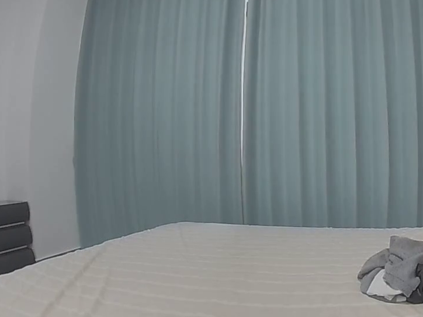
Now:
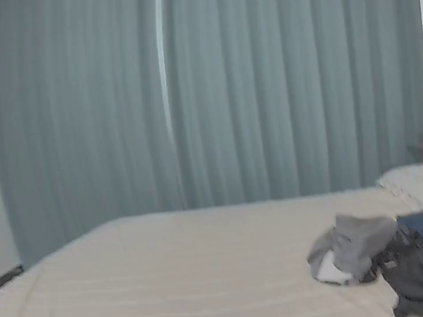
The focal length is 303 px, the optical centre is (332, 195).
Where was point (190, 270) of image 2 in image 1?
[245, 271]
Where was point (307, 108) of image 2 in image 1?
[372, 144]
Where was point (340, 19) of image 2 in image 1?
[411, 63]
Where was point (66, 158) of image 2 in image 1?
[141, 161]
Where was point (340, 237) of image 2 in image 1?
[393, 256]
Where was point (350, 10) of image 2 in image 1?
[421, 55]
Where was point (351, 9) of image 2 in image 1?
[422, 54]
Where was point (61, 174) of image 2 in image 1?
[134, 175]
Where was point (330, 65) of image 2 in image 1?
[398, 106]
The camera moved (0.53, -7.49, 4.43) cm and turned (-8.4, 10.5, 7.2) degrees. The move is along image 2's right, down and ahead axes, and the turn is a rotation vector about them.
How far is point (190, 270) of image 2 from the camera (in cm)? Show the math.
Same point in image 1: (245, 271)
Lens distortion: too large to triangulate
Depth by eye ≈ 84.9 cm
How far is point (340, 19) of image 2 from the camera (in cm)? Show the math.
Same point in image 1: (411, 63)
Lens distortion: too large to triangulate
Depth by eye ≈ 174.0 cm
